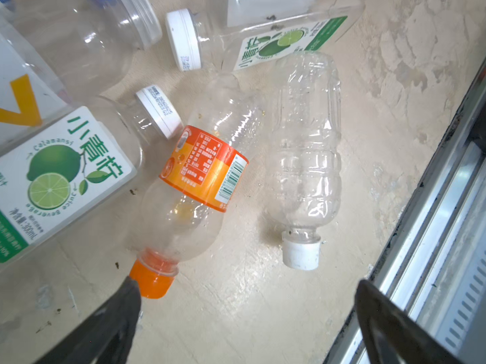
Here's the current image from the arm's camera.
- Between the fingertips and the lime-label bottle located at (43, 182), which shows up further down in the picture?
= the fingertips
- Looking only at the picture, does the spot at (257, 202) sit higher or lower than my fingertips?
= higher
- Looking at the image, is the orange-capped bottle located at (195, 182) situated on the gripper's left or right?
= left
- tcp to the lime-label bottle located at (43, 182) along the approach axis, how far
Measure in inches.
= 2.5
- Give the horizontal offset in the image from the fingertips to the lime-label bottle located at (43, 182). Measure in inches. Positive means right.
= -5.3
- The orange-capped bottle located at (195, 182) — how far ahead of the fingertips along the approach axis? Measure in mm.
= 64
